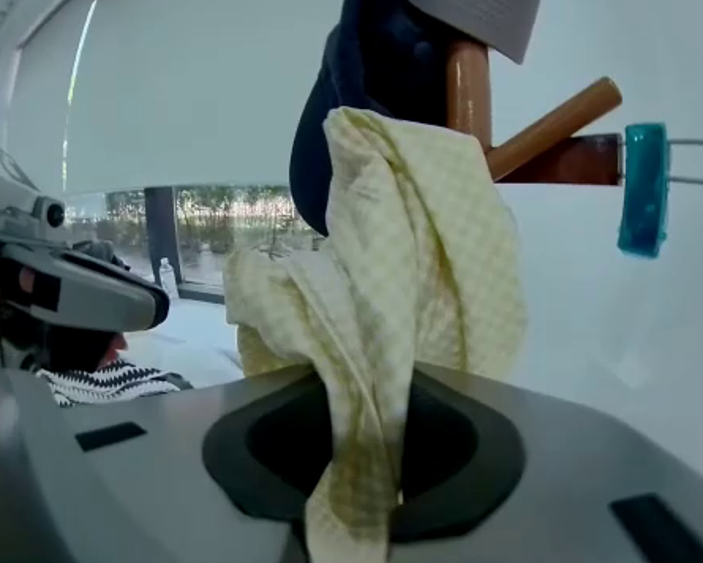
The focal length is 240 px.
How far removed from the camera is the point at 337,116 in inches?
3.80

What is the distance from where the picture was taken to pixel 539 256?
0.56m

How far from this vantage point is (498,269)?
0.10 metres

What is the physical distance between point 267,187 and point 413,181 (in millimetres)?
954

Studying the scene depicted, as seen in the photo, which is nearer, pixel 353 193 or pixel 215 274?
pixel 353 193

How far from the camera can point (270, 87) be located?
644 millimetres

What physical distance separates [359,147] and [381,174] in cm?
1.7

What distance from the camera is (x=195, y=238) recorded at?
101.7 cm

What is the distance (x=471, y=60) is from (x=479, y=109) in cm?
3.4

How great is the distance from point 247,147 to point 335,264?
0.85m

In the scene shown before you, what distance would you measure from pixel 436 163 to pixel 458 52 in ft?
0.31

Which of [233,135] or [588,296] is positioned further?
[233,135]

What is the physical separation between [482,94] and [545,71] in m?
0.69

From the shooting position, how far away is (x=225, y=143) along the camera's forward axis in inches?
28.26

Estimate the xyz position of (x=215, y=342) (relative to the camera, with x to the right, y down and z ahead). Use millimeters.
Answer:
(-494, 230, 824)

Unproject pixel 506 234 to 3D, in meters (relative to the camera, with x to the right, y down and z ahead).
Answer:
(0.072, -0.020, 0.097)

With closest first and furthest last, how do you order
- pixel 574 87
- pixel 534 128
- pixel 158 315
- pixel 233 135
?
pixel 534 128 < pixel 158 315 < pixel 574 87 < pixel 233 135

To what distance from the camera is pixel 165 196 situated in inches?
35.93

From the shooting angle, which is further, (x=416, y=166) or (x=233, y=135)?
(x=233, y=135)

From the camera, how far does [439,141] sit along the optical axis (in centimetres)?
9.4

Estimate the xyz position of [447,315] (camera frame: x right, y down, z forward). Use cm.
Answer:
(4.3, 1.6, 10.2)

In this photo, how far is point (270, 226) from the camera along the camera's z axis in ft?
3.19

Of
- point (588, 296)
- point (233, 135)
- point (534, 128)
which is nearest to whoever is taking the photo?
point (534, 128)
